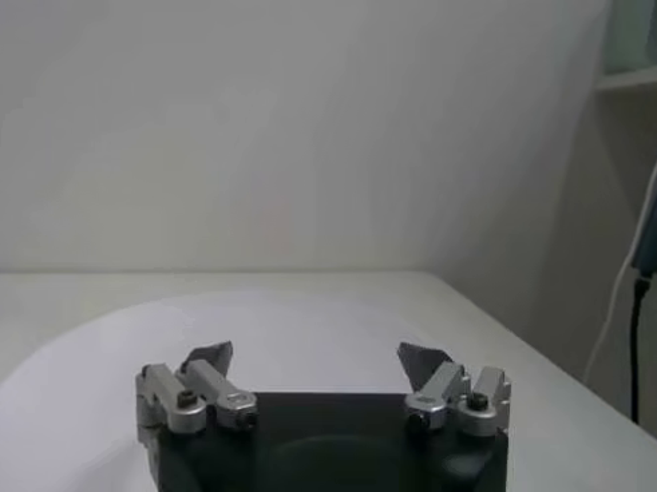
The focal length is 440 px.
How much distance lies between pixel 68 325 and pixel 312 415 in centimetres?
36.2

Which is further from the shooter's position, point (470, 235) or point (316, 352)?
point (470, 235)

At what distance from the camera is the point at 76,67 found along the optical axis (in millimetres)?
511

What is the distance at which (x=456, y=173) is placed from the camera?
61.7 cm

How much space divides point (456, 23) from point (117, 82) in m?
0.429

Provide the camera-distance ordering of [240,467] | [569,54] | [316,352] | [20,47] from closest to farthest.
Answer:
[240,467] → [316,352] → [20,47] → [569,54]

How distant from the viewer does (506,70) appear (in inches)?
23.10

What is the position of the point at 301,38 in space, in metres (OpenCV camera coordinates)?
(-0.033, -0.254, 0.534)

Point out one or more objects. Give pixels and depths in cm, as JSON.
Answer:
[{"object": "bare plate", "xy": [264, 328], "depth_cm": 41.3}]

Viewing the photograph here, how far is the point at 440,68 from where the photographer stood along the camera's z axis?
572 millimetres

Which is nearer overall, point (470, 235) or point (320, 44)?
point (320, 44)

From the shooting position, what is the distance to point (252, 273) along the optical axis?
0.601 meters

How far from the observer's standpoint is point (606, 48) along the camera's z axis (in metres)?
0.601

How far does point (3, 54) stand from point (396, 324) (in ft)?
1.823

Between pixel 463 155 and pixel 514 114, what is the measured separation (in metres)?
0.085

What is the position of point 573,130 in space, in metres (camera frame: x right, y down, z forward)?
(0.336, -0.159, 0.627)

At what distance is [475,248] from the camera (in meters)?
0.654

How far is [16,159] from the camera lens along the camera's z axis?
51.8 cm
